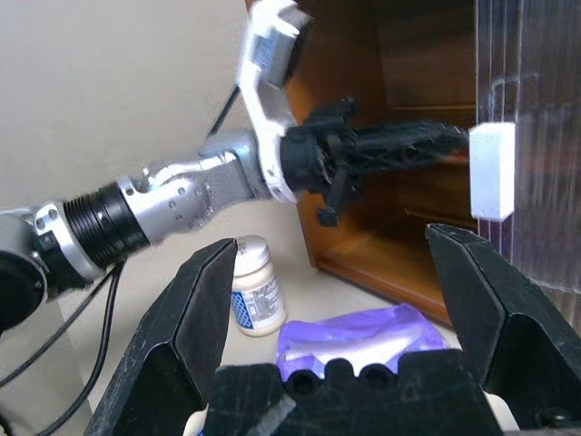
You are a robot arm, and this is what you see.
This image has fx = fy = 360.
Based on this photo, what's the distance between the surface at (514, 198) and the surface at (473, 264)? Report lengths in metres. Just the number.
0.194
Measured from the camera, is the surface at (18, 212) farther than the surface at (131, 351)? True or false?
True.
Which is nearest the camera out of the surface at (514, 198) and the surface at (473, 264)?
surface at (473, 264)
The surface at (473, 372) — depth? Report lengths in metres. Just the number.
0.057
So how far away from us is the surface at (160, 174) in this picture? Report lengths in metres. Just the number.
0.249
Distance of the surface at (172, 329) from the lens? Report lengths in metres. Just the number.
0.069
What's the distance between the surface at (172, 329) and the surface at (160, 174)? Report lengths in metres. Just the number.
0.199
